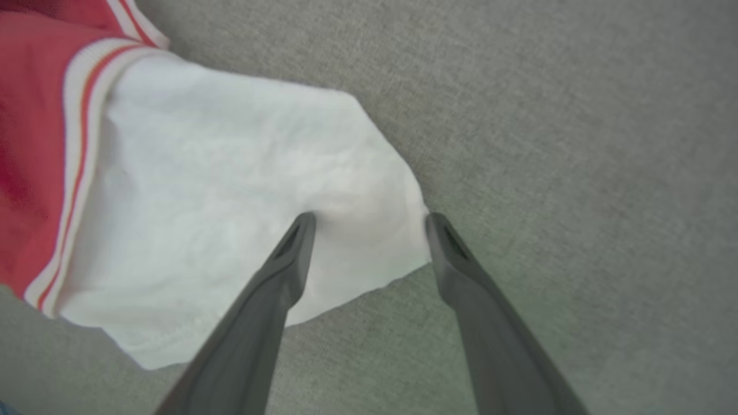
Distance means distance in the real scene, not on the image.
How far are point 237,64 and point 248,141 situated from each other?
0.106 ft

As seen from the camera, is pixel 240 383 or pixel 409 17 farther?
pixel 409 17

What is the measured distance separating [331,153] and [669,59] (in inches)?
5.72

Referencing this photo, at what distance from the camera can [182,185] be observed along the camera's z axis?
0.351 feet

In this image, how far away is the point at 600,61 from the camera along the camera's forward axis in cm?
10.9

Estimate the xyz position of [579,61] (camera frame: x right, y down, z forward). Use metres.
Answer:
(0.084, -0.057, 0.109)

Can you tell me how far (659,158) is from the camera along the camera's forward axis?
112mm

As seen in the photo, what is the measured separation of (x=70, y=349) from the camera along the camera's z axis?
130 millimetres

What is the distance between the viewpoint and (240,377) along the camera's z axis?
57 mm

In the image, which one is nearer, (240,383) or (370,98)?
(240,383)

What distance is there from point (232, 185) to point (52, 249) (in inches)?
3.11

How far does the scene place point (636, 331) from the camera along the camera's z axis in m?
0.119

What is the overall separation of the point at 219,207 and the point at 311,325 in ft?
0.201

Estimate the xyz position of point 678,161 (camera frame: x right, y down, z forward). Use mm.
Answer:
(132, -18, 112)

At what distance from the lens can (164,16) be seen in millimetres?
107

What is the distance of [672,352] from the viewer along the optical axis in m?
0.121

